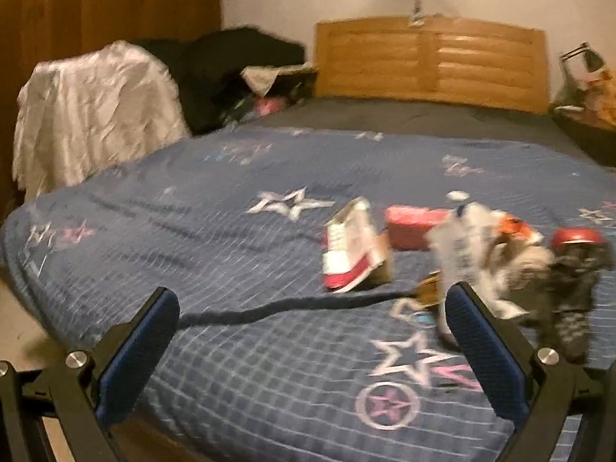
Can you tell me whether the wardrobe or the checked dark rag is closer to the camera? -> I'd say the checked dark rag.
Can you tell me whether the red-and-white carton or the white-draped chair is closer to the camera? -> I'd say the red-and-white carton.
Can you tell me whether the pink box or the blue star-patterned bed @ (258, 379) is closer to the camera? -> I'd say the blue star-patterned bed.
